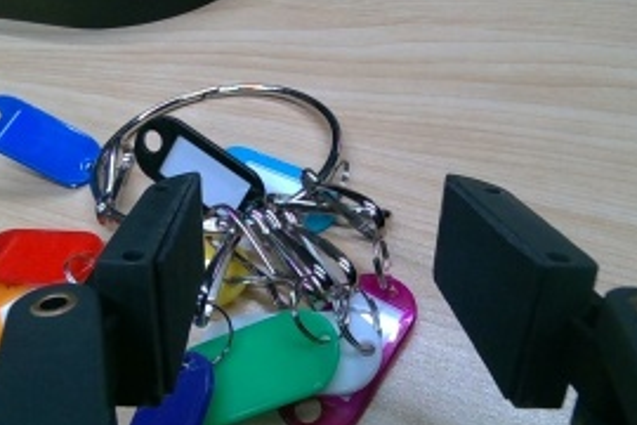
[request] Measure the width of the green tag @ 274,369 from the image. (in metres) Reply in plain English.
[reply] In reality, the green tag @ 274,369 is 0.020 metres wide.
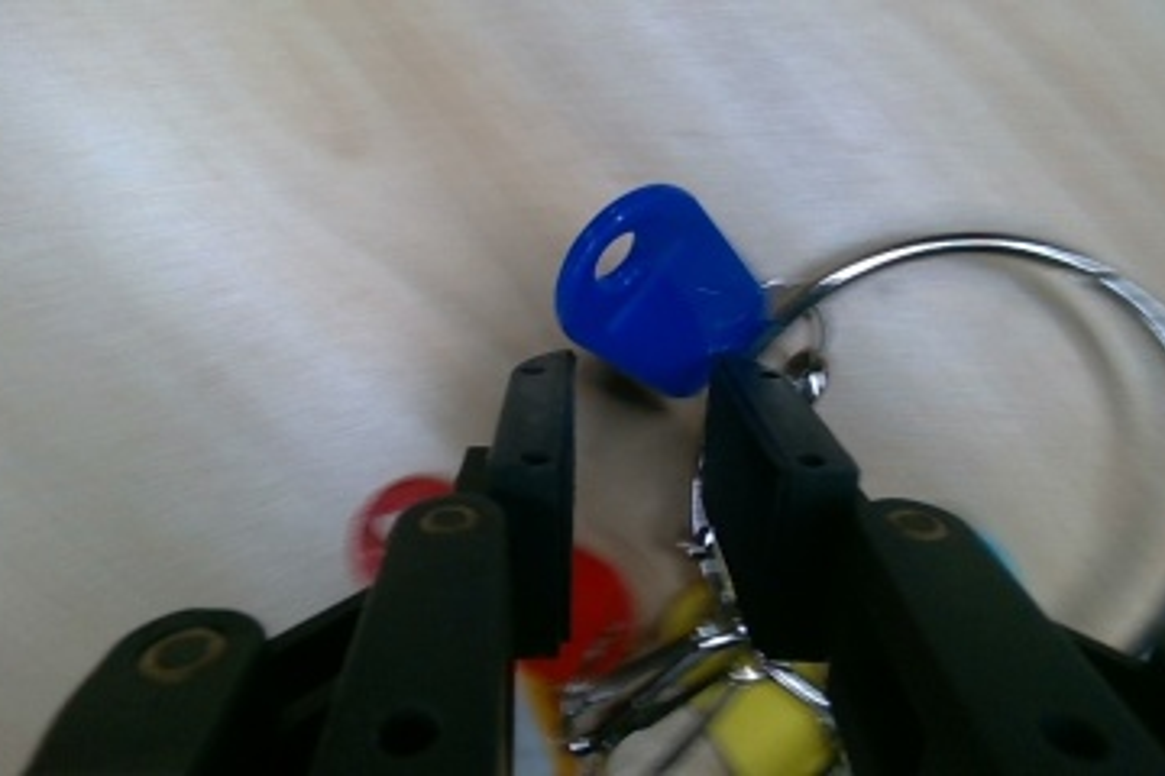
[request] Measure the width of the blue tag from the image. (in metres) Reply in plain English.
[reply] In reality, the blue tag is 0.022 metres wide.
